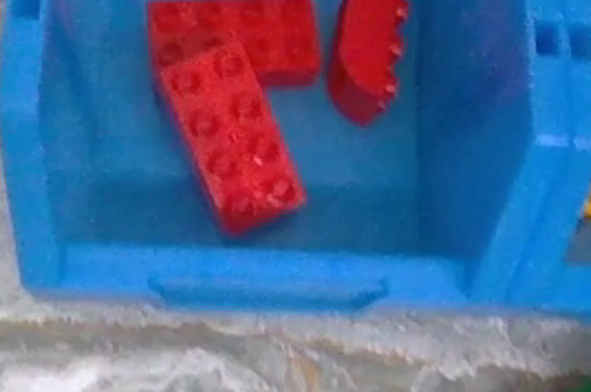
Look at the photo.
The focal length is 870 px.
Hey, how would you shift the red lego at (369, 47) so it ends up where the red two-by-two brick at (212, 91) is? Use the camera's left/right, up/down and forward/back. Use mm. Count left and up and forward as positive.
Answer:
[+56, -19, -16]
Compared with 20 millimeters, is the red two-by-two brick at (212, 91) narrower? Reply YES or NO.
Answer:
NO.
